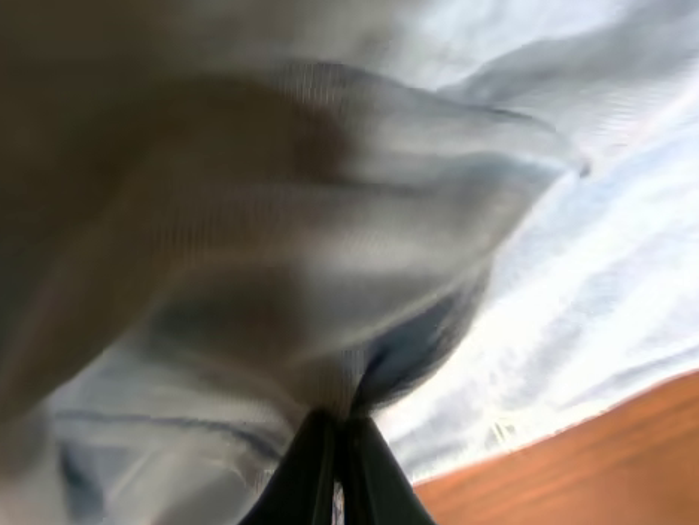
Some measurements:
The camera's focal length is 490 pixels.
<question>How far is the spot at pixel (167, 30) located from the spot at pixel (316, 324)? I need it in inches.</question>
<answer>2.6</answer>
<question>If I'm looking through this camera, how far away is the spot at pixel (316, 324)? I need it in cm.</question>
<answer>11.4</answer>
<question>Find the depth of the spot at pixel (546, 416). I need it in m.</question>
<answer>0.153</answer>
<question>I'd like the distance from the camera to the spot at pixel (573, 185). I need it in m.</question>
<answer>0.106</answer>
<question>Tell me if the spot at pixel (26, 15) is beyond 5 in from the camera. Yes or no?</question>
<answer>No.</answer>
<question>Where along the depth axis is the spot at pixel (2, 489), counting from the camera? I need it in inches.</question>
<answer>4.8</answer>
